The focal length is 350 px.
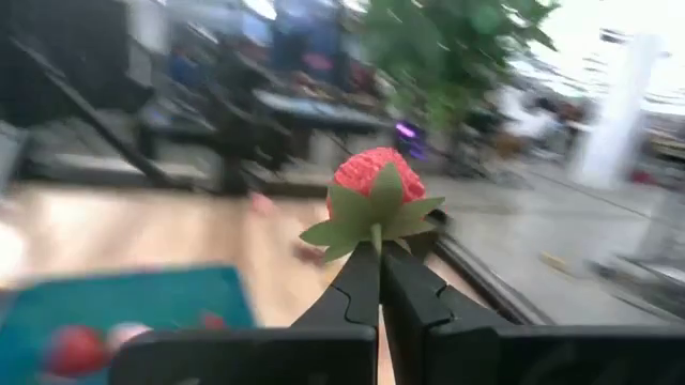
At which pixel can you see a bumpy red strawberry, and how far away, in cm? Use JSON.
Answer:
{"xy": [371, 176], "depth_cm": 11.2}

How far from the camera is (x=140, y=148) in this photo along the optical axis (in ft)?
3.215

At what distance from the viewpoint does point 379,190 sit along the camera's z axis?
4.18 inches

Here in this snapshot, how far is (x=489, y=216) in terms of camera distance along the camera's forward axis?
3.589 metres

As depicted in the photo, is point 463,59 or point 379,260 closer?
point 379,260

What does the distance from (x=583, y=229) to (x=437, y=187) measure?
5.195ft

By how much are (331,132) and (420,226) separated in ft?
3.667

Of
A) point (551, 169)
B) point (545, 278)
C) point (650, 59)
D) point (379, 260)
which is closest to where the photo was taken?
point (379, 260)

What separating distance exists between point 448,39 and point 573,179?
4.949 m

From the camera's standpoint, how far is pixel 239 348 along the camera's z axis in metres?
0.035

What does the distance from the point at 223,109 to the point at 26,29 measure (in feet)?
1.130

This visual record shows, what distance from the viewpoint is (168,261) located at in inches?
18.43

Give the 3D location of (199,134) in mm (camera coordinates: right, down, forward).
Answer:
(-423, -175, 1016)

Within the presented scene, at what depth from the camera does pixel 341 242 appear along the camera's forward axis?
115 mm

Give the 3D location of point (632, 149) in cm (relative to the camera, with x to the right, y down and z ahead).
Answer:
(337.1, -52.2, 401.4)

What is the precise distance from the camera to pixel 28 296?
0.290 m

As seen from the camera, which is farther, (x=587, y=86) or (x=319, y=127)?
(x=587, y=86)

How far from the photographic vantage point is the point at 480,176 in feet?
15.336
